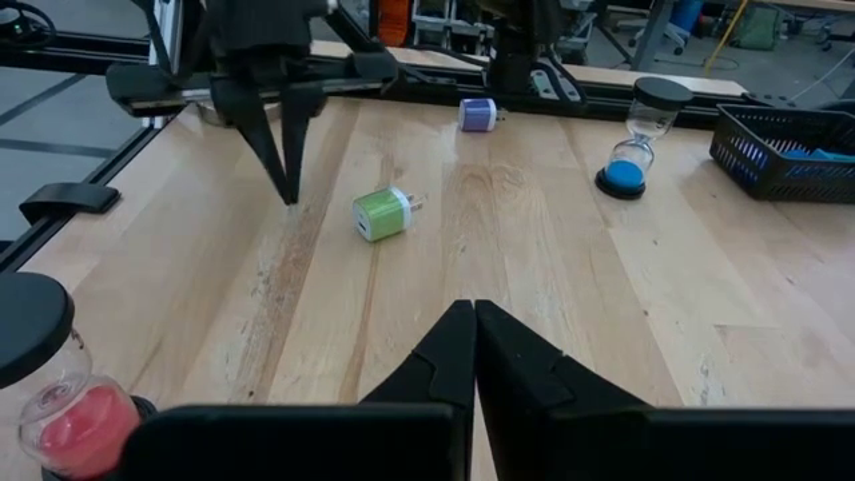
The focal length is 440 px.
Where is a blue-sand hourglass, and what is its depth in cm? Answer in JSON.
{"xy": [663, 95], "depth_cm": 34.5}
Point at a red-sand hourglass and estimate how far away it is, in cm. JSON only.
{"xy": [75, 416], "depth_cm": 16.7}
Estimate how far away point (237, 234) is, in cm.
32.2
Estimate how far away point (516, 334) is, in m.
0.083
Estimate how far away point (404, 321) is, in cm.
27.6
